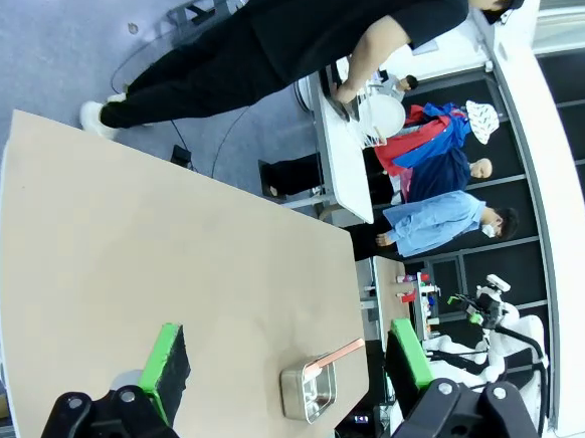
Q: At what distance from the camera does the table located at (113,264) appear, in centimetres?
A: 39
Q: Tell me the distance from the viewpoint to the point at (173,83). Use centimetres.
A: 114
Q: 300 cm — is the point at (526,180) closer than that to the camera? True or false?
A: false
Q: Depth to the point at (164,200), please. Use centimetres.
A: 49
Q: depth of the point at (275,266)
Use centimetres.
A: 76
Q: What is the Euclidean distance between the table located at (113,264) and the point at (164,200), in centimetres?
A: 13
